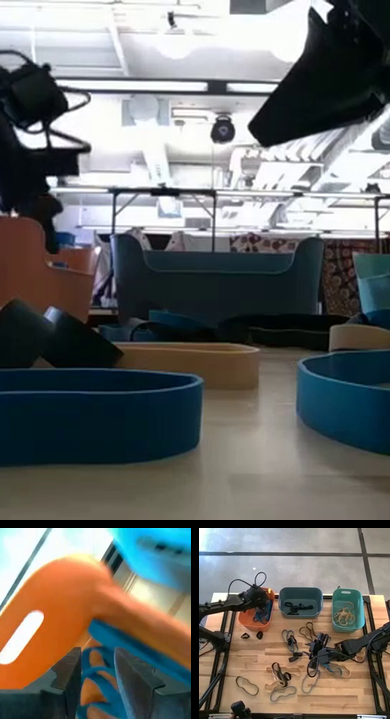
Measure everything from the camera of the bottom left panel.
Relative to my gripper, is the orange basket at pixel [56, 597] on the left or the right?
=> left
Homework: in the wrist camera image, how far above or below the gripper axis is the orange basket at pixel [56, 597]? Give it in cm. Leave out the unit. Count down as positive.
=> -2.6
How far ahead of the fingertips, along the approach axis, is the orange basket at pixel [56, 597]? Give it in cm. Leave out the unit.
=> 5.9
